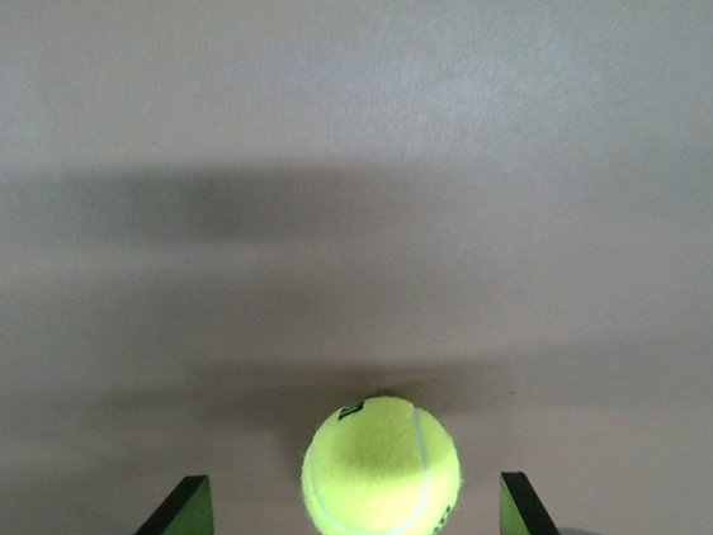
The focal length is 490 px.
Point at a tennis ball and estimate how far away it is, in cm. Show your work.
Pixel: (379, 474)
Edges: (313, 439), (446, 517)
Size in pixels = sqrt((446 - 313)^2 + (517 - 439)^2) = 154 px
True size ≈ 6.1 cm
Distance = focal length * true size / size in pixels = 490 * 6.1 / 154 = 19.4 cm
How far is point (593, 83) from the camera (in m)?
0.20
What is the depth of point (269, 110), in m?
0.19
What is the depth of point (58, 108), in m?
0.19
